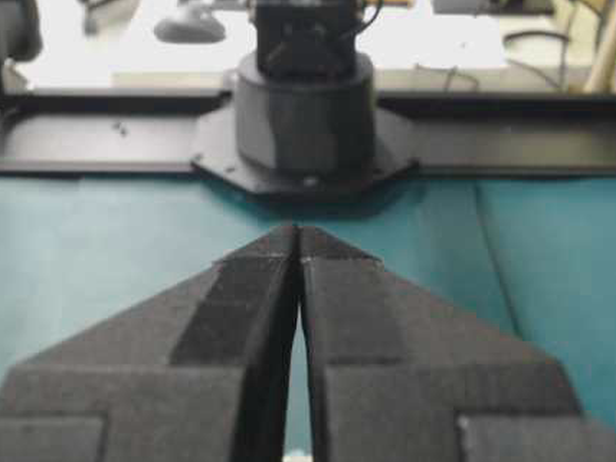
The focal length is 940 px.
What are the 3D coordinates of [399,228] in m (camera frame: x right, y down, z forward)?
(0.069, -0.002, 0.705)

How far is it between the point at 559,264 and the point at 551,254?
0.53 inches

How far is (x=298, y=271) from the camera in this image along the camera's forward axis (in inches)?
5.76

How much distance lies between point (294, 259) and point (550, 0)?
1.442 meters

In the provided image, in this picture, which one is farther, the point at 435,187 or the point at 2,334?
the point at 435,187

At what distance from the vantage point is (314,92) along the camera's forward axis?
0.698 m

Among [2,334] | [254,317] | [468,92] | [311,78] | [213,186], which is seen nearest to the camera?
[254,317]

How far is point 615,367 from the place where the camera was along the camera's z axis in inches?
22.30

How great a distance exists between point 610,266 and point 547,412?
0.613 metres

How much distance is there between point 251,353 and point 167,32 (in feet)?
3.742

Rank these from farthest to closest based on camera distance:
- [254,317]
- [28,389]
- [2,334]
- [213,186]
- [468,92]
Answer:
[468,92] → [213,186] → [2,334] → [254,317] → [28,389]

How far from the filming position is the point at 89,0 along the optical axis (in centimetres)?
320.4

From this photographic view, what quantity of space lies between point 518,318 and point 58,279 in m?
0.323

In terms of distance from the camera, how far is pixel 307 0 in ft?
2.175

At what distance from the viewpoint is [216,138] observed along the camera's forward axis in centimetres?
79.9

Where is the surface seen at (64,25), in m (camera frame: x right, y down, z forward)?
(-0.798, -0.673, 3.051)

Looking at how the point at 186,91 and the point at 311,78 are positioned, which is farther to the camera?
the point at 186,91

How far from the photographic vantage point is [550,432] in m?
0.080

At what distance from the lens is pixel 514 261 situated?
66.8cm

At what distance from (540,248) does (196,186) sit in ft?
0.941

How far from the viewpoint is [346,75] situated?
705 millimetres

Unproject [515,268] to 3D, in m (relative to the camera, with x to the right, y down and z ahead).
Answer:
(0.147, 0.026, 0.661)

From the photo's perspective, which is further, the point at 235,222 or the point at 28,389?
the point at 235,222
